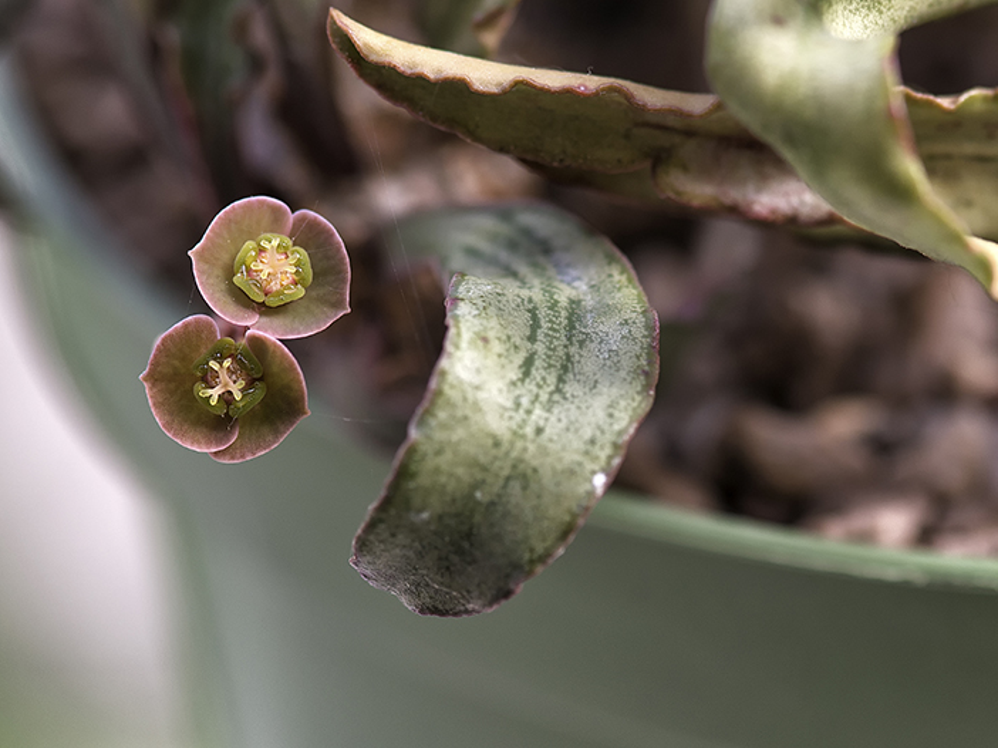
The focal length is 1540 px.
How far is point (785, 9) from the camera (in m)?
0.10
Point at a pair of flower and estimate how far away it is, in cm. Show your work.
Position in the image: (258, 313)
Edge pixels: (198, 450), (300, 211)
Apparent size = √((300 - 198)² + (450 - 211)²) = 260 px
True size ≈ 1.7 cm
Distance = focal length · true size / apparent size = 1540 · 1.7 / 260 = 10.1 cm
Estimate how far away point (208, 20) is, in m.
0.15
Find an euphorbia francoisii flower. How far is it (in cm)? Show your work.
Position in the image: (223, 390)
Edge pixels: (149, 363), (302, 418)
Apparent size = √((302 - 149)² + (418 - 363)²) = 163 px
True size ≈ 1.1 cm
Distance = focal length · true size / apparent size = 1540 · 1.1 / 163 = 10.4 cm
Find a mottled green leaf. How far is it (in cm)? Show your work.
Position in the image: (511, 408)
Edge pixels: (442, 613), (573, 218)
Apparent size = √((573 - 442)² + (613 - 218)²) = 416 px
True size ≈ 2.9 cm
Distance = focal length · true size / apparent size = 1540 · 2.9 / 416 = 10.7 cm
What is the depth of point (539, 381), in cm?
10.9
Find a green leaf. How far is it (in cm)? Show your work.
Position in the image: (587, 130)
Edge pixels: (331, 40), (839, 219)
Apparent size = √((839 - 331)² + (219 - 40)²) = 539 px
True size ≈ 4.2 cm
Distance = focal length · true size / apparent size = 1540 · 4.2 / 539 = 12.0 cm
